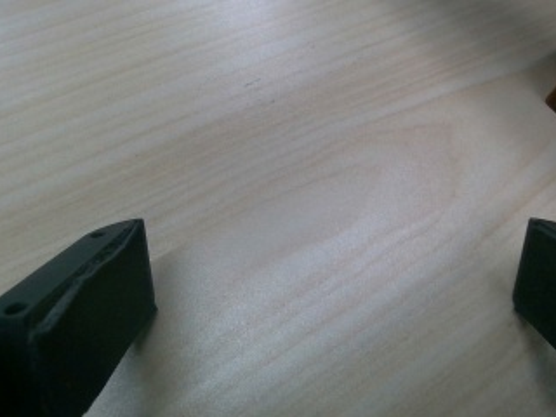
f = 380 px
Q1. I'd like to know the distance between the surface at (x=457, y=374) and the surface at (x=268, y=249). Report lengths in mm. Just the number.
A1. 56

Q2. distance from camera to the surface at (x=252, y=205)? Report lengths in mm. Just the number.
A2. 110

Q3. ok so the surface at (x=58, y=146) and the surface at (x=457, y=374), which one is further away from the camera in this shot
A3. surface at (x=58, y=146)

Q4. From this vantage point, how far off is the surface at (x=146, y=127)? Report lengths in mm. Just the number.
A4. 125

Q5. what is distance of the surface at (x=537, y=277) to the camera
Report lengths in mm. Just the number.
A5. 78

Q6. Between the surface at (x=252, y=205) and the surface at (x=537, y=277), how far is it? Report lengths in mm. Just the number.
A6. 73

Q7. Let me check the distance from the surface at (x=146, y=127) to the surface at (x=58, y=146). Report lengths in mm. Just the number.
A7. 28

Q8. How far is the surface at (x=268, y=249) from me, looking through this camera? Report lengths in mm. Just the number.
A8. 104

